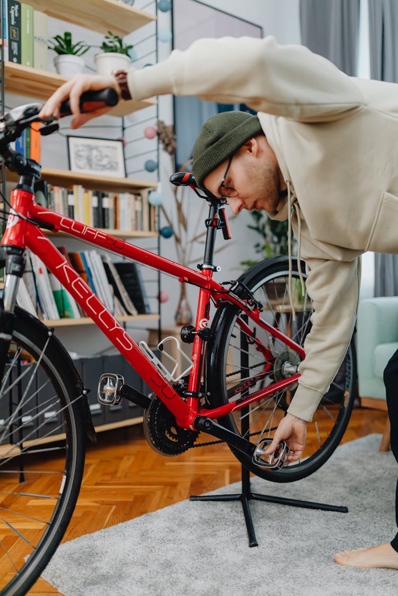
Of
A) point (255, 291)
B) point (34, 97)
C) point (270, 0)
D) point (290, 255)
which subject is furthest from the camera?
point (270, 0)

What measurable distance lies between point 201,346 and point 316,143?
2.26ft

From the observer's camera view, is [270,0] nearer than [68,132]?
No

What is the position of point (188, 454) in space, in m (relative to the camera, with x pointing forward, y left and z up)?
(2.04, 0.04, -0.61)

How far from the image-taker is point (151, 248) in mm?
2746

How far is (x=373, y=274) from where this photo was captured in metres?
3.10

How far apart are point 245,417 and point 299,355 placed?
247 mm

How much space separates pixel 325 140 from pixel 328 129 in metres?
0.02

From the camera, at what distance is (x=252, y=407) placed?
5.13 feet

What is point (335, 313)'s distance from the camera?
112 centimetres

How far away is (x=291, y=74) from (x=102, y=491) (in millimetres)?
1398

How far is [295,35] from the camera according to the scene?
344 centimetres

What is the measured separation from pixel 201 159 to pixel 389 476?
1294mm

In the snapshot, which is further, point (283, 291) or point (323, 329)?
point (283, 291)

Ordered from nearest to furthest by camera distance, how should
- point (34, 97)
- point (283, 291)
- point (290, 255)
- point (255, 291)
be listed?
point (290, 255) → point (255, 291) → point (34, 97) → point (283, 291)

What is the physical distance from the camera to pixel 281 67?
67cm

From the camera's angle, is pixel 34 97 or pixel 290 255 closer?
pixel 290 255

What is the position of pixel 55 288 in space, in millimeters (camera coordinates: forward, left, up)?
(2047, 563, 35)

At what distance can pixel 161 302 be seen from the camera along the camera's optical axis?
9.00 feet

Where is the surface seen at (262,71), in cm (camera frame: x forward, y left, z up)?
(66, -8, 29)

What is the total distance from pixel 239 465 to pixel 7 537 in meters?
0.84

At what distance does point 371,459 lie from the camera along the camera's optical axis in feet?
6.24

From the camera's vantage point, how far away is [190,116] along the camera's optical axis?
9.55 feet
